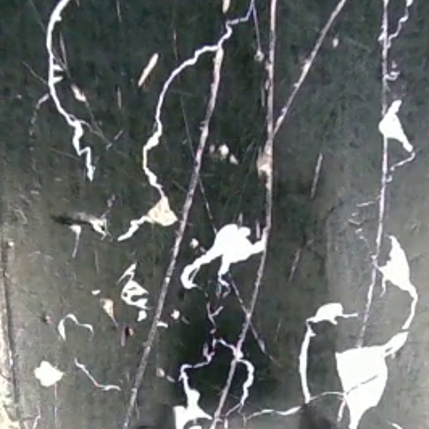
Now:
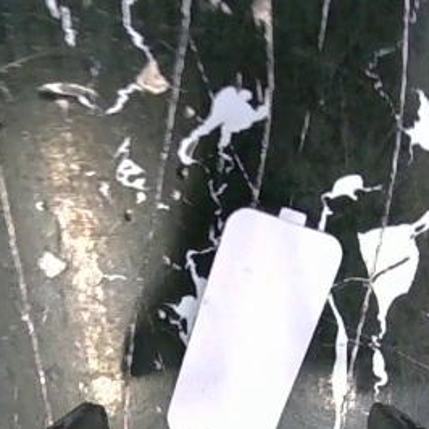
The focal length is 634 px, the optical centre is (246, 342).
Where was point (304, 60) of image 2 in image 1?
[297, 206]
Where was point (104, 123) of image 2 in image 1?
[113, 248]
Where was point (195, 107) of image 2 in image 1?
[200, 239]
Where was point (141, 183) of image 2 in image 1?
[143, 302]
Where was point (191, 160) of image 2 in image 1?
[191, 284]
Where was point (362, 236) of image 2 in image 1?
[339, 355]
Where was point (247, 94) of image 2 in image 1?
[246, 231]
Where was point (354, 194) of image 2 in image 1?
[334, 319]
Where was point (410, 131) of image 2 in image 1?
[383, 269]
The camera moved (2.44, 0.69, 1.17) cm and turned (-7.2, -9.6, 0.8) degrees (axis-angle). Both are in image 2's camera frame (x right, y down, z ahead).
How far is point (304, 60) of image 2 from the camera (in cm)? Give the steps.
Match in image 1: (297, 206)
Lens distortion: small
Without the rotation = (297, 206) rotated by (7.2, 9.6, -0.8) degrees = (408, 113)
Parallax in x = 408 - 304 = 104 px
Pixels from centre = 408 - 246 = 162 px
Depth = (focal length * move right - pixels from centre * move ahead) / parallax = (634 * 2.44 - 162 * 1.17) / 104 = (1546.96 - 189.54) / 104 = 1357.42 / 104 = 13.1 cm
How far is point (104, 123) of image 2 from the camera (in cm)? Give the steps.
Match in image 1: (113, 248)
Lens distortion: small
Without the rotation = (113, 248) rotated by (7.2, 9.6, -0.8) degrees = (217, 168)
Parallax in x = 217 - 104 = 113 px
Pixels from centre = 217 - 246 = -29 px
Depth = (focal length * move right - pixels from centre * move ahead) / parallax = (634 * 2.44 - (-29) * 1.17) / 113 = (1546.96 - (-33.93)) / 113 = 1580.89 / 113 = 14.0 cm
